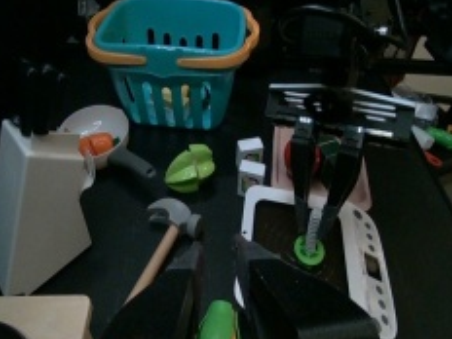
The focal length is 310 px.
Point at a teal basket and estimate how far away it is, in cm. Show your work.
Location: (174, 61)
Opposite edges: (91, 54), (236, 66)
Span in the image = √((236 - 91)² + (66 - 54)²) = 145 px
Physical span ≈ 22.1 cm
Distance = focal length · physical span / span in the image = 310 · 22.1 / 145 = 47.2 cm
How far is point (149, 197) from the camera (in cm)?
45.9
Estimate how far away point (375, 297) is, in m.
0.337
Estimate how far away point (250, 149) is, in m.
0.473
